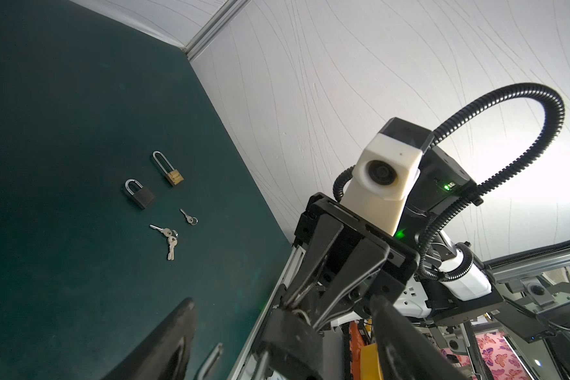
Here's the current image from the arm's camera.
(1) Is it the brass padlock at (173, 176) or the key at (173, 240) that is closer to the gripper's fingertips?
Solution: The key
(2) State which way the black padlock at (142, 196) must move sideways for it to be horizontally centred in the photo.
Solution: Right
